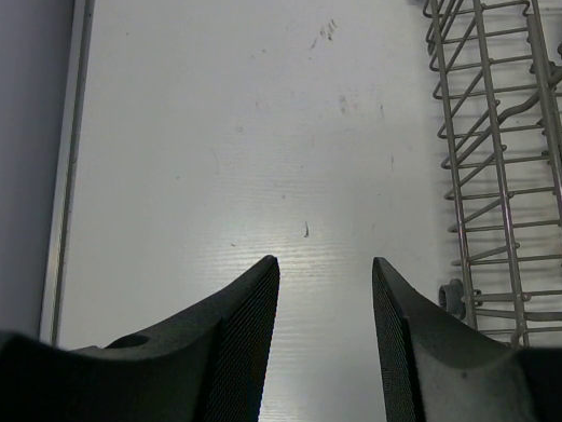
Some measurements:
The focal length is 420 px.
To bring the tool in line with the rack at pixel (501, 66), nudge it right.
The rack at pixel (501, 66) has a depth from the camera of 44 cm.
